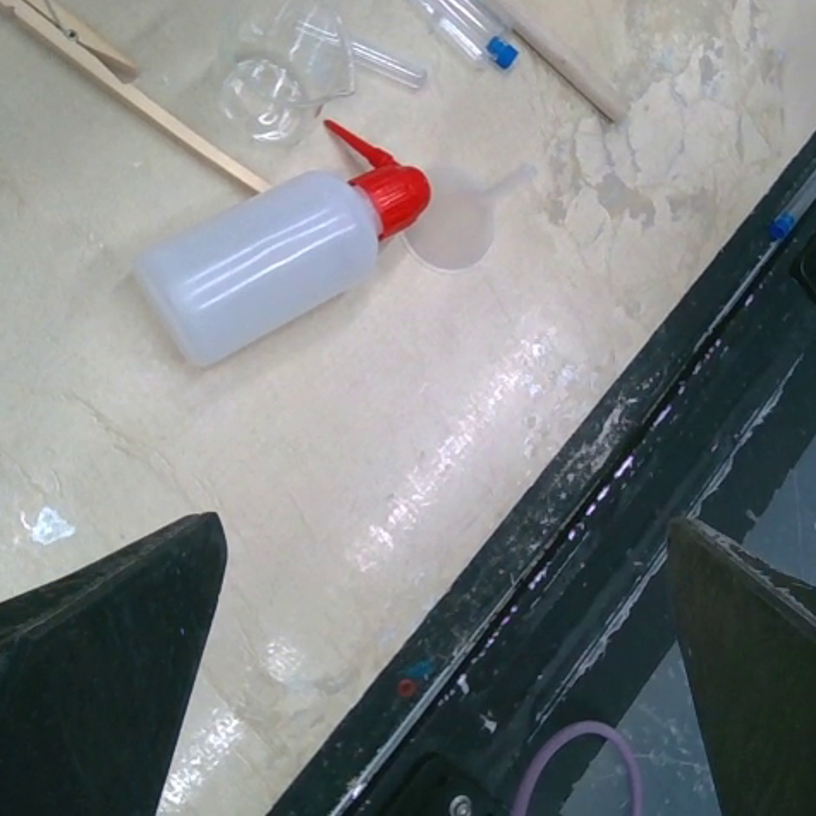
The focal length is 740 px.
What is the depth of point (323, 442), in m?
0.400
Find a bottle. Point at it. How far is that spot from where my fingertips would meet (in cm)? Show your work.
Where the fingertips would meet: pixel (442, 530), depth ≈ 14.8 cm
Bottle: pixel (253, 267), depth ≈ 33.5 cm
Forward = object depth − fingertip depth = 33.5 − 14.8 = 18.7 cm
Right of the fingertips ≈ -9.5 cm
Down from the fingertips ≈ -8.8 cm
Straight-line distance = √(forward² + right² + down²) = √(18.7² + (-9.5)² + (-8.8)²) = 22.7 cm
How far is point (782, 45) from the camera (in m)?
0.553
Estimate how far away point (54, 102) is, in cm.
34.6
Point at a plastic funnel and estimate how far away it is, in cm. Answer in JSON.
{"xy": [450, 236], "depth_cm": 43.3}
